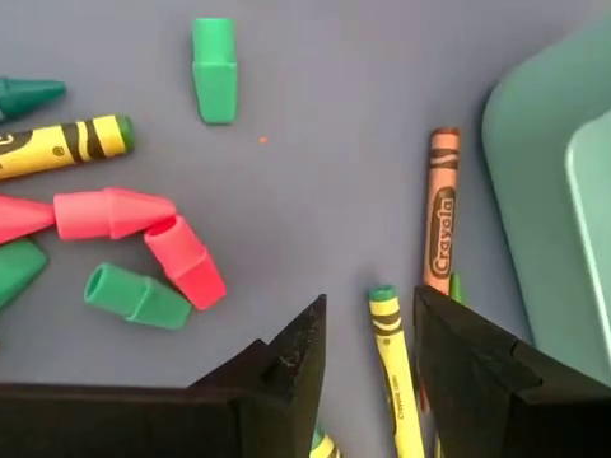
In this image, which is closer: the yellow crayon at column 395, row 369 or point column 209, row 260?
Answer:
point column 209, row 260
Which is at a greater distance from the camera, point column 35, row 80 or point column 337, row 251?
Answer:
point column 337, row 251
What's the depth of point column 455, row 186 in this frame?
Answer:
around 5.1 inches
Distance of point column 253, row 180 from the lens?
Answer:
around 4.5 inches
